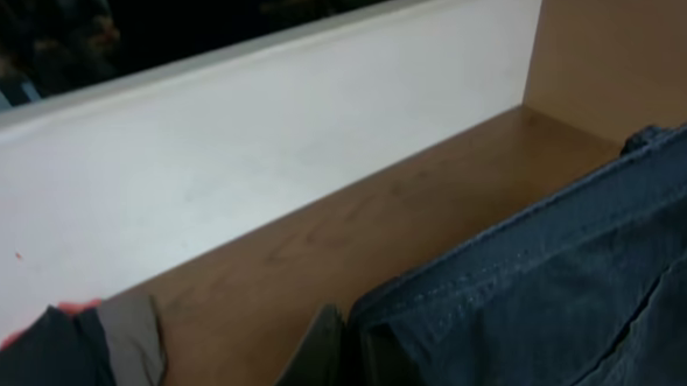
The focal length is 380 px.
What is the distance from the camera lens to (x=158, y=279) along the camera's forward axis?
30.59 inches

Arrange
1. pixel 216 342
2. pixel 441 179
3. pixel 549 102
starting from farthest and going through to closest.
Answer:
pixel 549 102, pixel 441 179, pixel 216 342

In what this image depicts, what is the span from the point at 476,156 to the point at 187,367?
0.797m

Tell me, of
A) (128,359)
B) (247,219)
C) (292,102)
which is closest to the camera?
(128,359)

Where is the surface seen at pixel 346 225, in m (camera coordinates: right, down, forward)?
(0.008, 0.072, 0.838)

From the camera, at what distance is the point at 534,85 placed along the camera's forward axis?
110.6 centimetres

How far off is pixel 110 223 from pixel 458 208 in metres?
0.694

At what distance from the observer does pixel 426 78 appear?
2.973ft

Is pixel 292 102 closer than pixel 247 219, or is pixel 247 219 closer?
pixel 292 102

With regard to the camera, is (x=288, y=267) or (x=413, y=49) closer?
(x=288, y=267)

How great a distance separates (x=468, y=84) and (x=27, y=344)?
1054 millimetres

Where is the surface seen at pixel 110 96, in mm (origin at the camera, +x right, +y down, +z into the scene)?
(-362, -150, 585)

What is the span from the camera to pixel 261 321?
67.5cm

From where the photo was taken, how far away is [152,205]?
0.701 metres

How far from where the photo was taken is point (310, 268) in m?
0.755

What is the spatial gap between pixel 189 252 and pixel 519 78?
1008 millimetres

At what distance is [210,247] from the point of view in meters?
0.815

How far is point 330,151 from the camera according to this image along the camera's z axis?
2.819 feet

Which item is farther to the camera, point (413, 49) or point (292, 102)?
point (413, 49)

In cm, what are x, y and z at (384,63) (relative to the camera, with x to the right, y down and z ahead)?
(8.9, -28.2, 82.1)

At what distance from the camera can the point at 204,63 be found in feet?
2.129

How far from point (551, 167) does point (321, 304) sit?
2.124 feet

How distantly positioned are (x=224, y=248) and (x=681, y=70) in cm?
104.6
